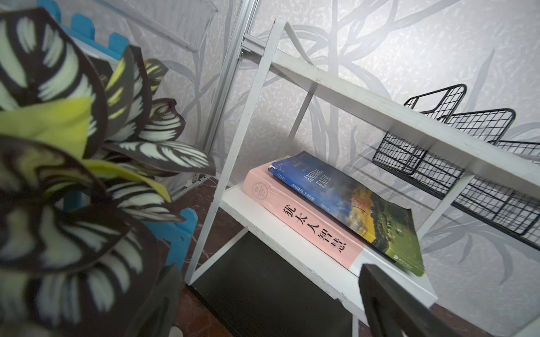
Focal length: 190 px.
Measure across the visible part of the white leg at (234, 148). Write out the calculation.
Real size ≈ 35.7 cm
Edges: (187, 283), (280, 20)
Apparent size = √((280 - 187)² + (283 - 20)²) = 279 px
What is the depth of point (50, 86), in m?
0.074
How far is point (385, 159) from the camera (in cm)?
53.4
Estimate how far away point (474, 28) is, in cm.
41.9
